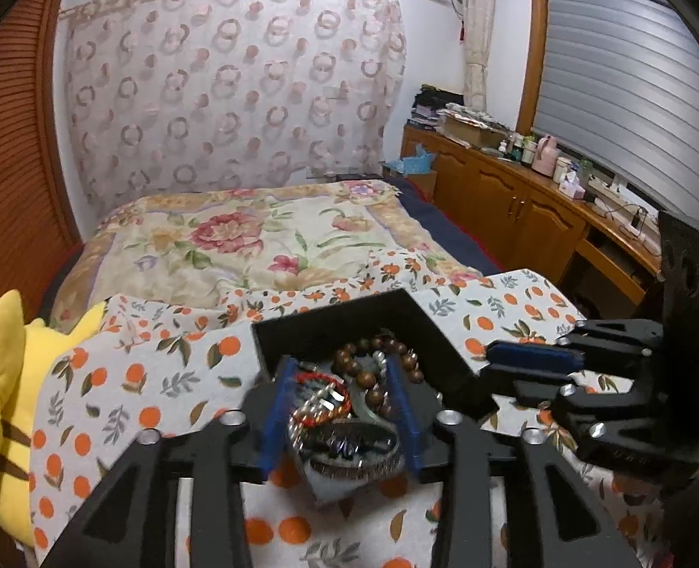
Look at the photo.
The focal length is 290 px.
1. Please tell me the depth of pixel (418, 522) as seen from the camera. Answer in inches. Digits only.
5.5
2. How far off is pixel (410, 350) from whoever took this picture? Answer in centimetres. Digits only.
23.8
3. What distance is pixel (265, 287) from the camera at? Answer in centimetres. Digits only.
70.6
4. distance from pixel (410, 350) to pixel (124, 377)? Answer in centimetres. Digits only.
25.7
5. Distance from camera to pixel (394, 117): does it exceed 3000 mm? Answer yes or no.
No
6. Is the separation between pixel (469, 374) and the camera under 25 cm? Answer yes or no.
Yes
